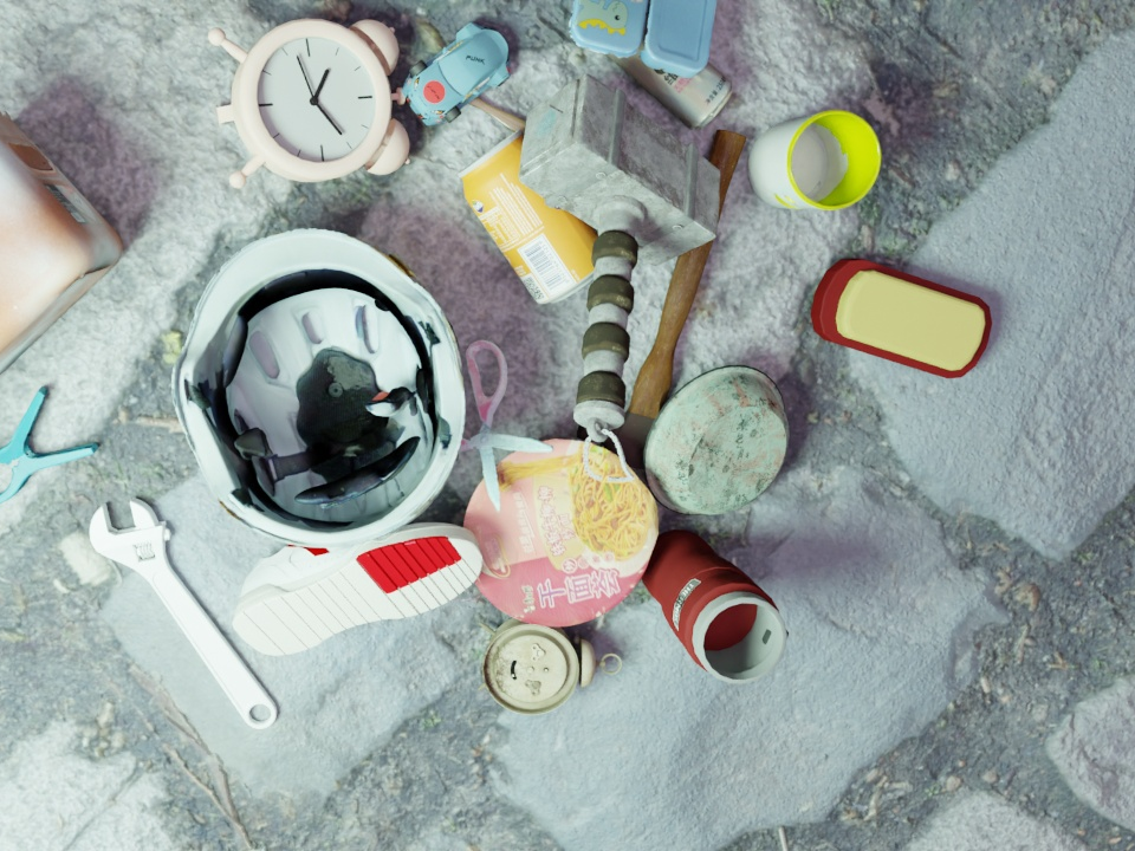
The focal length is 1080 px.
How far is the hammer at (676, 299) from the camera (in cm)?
102.0
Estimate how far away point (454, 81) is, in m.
0.930
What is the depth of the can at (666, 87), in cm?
96.2
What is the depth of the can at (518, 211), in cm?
96.8
